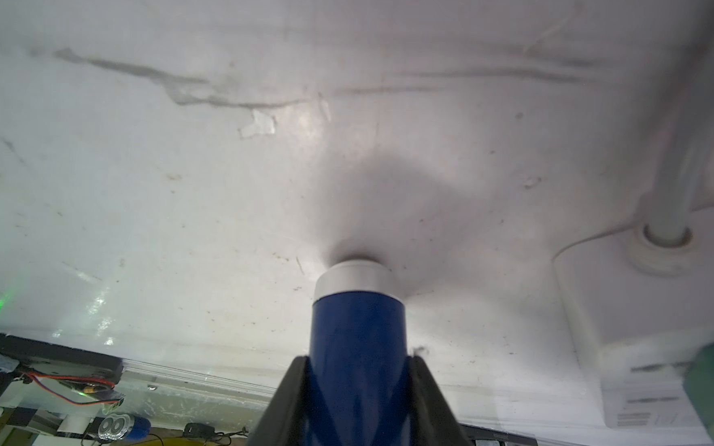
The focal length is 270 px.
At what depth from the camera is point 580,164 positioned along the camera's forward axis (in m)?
0.07

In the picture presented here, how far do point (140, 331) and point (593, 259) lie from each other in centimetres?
25.7

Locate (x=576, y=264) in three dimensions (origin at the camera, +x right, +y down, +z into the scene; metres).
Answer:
(0.075, 0.013, 0.092)

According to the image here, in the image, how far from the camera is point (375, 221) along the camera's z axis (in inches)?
3.52

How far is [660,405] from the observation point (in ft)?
0.39

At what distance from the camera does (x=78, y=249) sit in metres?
0.12

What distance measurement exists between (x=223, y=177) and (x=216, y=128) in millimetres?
15

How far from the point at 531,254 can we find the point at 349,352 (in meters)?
0.07

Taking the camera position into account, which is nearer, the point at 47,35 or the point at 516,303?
the point at 47,35

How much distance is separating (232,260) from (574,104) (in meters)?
0.12

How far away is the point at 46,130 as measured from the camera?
7.4cm

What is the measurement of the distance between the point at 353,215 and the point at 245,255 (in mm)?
50

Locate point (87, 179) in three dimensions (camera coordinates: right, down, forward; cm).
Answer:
(-8.3, -1.3, 8.5)

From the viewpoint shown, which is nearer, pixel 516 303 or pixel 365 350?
pixel 365 350

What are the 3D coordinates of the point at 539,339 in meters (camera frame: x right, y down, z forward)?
(0.105, 0.062, 0.155)

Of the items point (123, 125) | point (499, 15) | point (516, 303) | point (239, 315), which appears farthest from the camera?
point (239, 315)

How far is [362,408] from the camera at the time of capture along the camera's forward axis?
0.240 ft

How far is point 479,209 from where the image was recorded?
83 millimetres

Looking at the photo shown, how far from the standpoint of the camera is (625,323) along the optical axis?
0.08 metres

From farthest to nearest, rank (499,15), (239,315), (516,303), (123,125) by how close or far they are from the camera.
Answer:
1. (239,315)
2. (516,303)
3. (123,125)
4. (499,15)

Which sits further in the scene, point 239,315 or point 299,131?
point 239,315

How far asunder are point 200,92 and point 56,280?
15.1 cm

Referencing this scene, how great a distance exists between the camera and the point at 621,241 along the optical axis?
0.279ft
